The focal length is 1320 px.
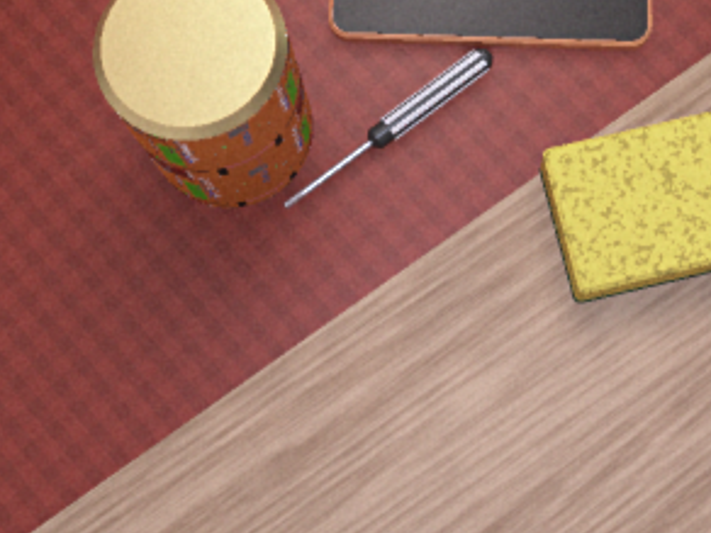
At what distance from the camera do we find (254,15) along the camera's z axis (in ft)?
1.639

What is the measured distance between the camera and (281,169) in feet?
1.871

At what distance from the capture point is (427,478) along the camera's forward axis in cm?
56.7

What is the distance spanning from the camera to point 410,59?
0.608m

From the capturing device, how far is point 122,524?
57.2 cm

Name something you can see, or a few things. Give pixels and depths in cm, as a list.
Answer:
- can (205, 81): 49.5 cm
- screwdriver (412, 110): 59.1 cm

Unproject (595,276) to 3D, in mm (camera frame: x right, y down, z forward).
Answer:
(101, 4, 552)

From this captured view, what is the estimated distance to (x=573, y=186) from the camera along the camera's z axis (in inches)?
22.08

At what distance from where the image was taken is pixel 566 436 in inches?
22.31

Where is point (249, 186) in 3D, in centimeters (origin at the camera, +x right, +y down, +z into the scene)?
(-4.5, -3.5, 56.7)

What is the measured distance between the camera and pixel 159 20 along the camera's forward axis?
502 millimetres
